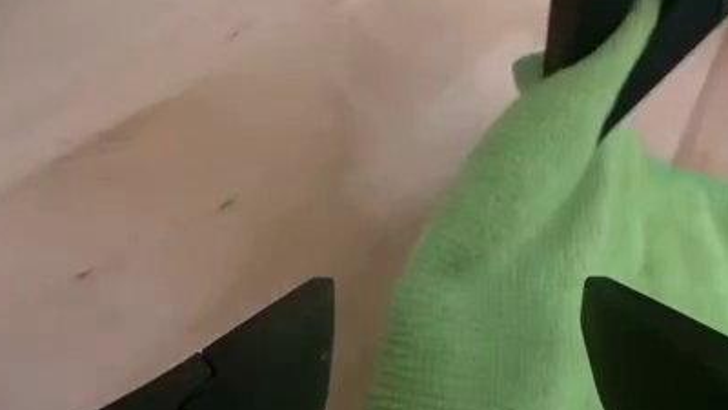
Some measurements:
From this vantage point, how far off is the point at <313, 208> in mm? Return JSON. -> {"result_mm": 161}
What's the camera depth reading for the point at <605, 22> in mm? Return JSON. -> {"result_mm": 123}
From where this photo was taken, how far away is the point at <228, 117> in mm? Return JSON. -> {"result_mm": 162}
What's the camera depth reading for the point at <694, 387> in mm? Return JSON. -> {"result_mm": 69}
